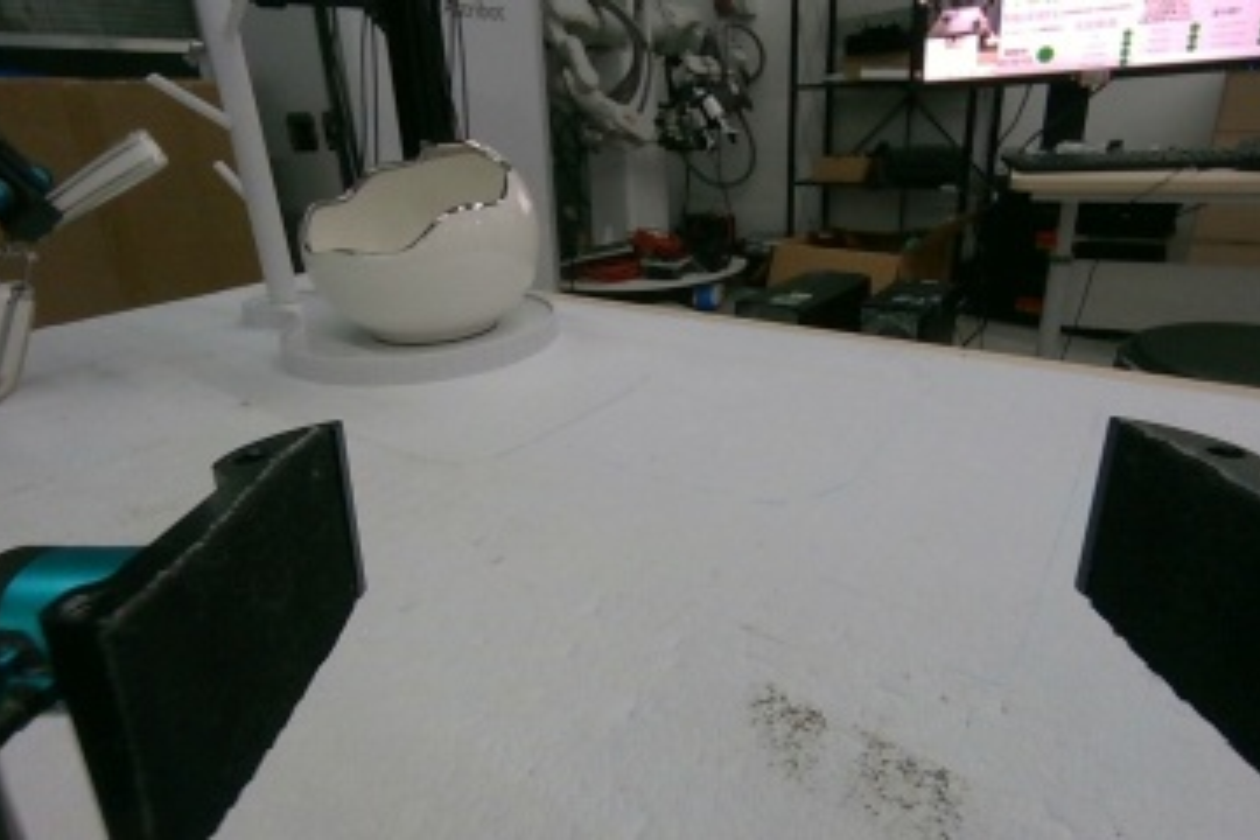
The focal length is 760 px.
Measured across, the white egg-shaped bowl at pixel (421,243) comes to 12.3 cm.
The range from the camera to the white egg-shaped bowl at pixel (421,243) is 38.2 cm.
